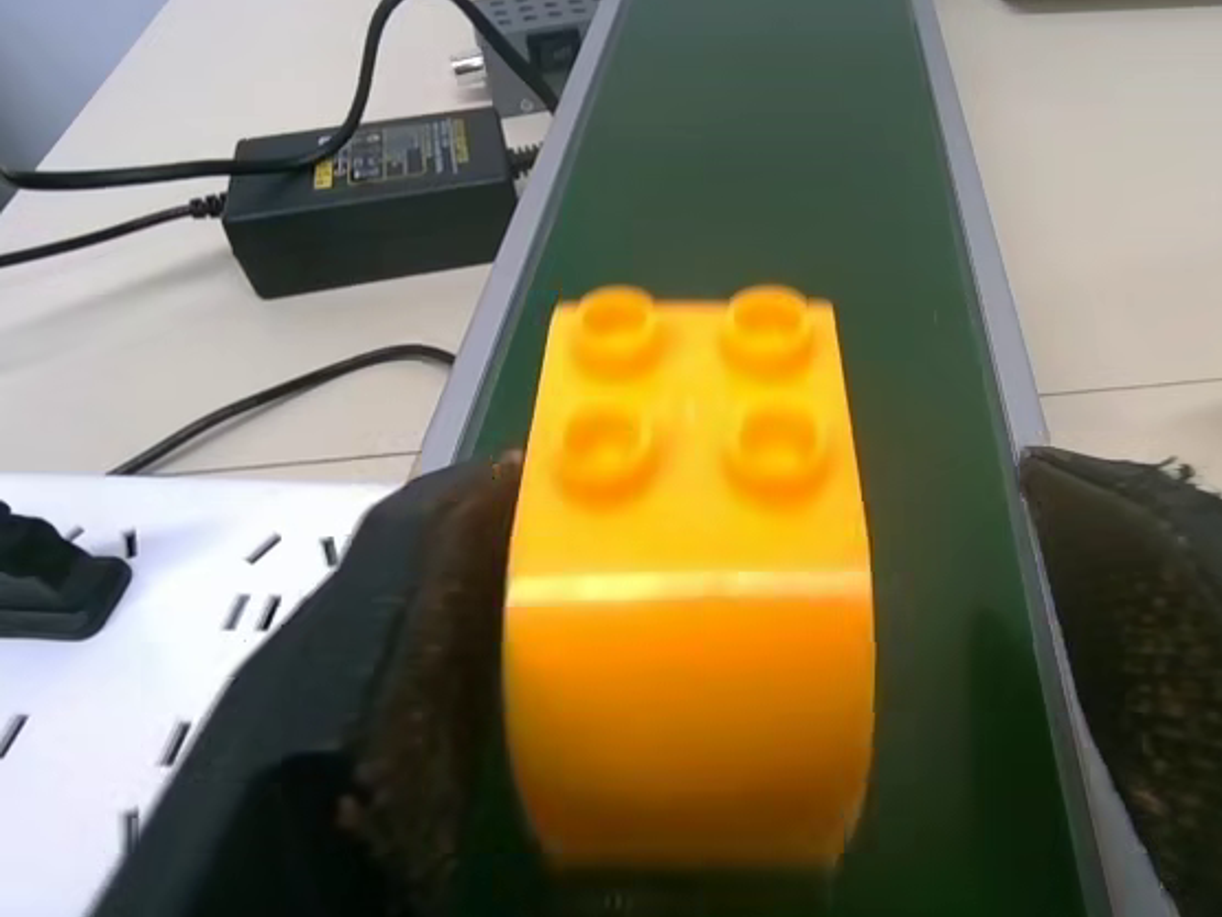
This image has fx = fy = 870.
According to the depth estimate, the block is 7.8 cm from the camera.
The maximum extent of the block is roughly 5.9 cm.
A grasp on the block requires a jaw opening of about 3.2 cm.
